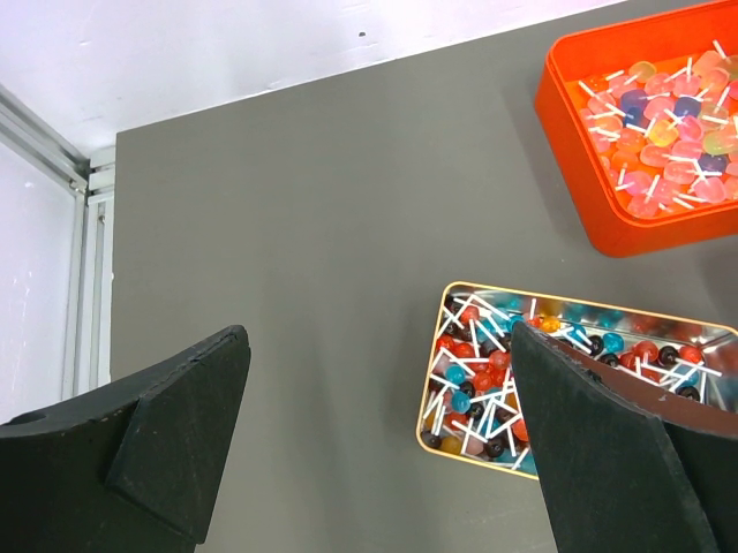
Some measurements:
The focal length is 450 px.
Query: gap between jaw tips and the orange bin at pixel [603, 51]? Reply in plain English.
Result: I'd put it at 38.9 centimeters.
